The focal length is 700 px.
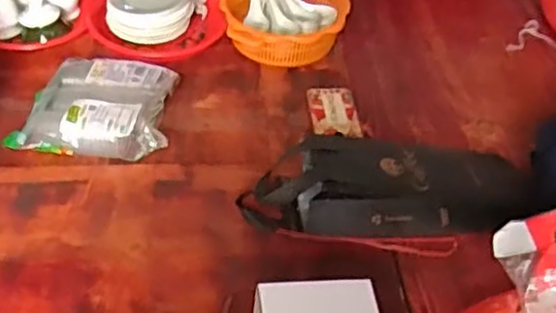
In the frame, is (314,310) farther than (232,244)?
No

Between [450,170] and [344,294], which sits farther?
[450,170]

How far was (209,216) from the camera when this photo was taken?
3.108 ft

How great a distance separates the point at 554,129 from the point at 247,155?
16.69 inches

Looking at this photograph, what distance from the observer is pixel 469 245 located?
944mm

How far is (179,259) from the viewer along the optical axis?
2.934 feet

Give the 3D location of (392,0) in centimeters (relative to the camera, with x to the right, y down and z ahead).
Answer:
(22.2, -30.3, 138.7)

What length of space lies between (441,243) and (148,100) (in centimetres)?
46.8

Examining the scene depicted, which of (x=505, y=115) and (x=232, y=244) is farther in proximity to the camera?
(x=505, y=115)

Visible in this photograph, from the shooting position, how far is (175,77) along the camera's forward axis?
1090mm

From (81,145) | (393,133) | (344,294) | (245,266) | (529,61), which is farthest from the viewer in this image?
(529,61)

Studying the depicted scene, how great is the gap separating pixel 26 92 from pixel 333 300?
0.752 meters

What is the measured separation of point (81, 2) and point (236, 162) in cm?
52.5

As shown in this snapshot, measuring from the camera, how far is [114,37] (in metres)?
1.249

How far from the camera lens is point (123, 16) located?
48.87 inches

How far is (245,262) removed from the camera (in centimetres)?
89.5

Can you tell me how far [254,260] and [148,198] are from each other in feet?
0.596

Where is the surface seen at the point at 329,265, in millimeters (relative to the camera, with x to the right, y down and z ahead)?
(67, 142, 907)

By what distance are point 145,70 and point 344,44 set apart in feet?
1.233

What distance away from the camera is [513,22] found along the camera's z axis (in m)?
1.356

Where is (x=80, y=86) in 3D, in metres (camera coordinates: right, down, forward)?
(-0.308, -0.110, 1.073)

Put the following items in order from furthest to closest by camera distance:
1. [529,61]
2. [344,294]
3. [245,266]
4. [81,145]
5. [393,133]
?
[529,61]
[393,133]
[81,145]
[245,266]
[344,294]

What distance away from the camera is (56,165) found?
1013mm
